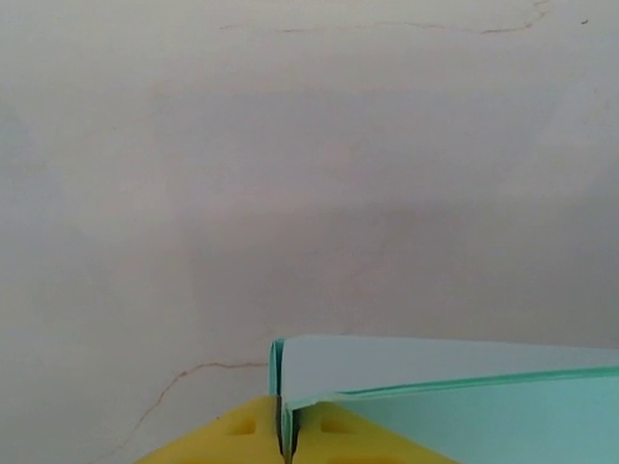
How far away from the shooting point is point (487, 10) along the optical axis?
35.0cm

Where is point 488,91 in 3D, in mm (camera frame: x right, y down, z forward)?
(108, -85, 306)

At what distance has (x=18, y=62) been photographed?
0.914ft

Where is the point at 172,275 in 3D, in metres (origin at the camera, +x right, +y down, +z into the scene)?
(-0.062, 0.019, 0.219)

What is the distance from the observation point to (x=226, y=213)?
239 mm

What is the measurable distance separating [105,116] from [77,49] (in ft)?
0.20

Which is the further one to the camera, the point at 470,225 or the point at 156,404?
the point at 470,225

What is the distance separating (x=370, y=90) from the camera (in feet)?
0.97

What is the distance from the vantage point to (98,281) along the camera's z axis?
21.3cm

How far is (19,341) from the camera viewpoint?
0.20 metres

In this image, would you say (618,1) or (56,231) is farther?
(618,1)

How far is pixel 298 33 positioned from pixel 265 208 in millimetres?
137

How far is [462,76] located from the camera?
1.020 feet

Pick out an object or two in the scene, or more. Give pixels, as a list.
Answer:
- paper box [512, 449]

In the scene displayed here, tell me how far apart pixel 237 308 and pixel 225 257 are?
1.02 inches

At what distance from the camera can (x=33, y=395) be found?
0.608ft

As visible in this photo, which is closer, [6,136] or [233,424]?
[233,424]

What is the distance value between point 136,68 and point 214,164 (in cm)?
8.5
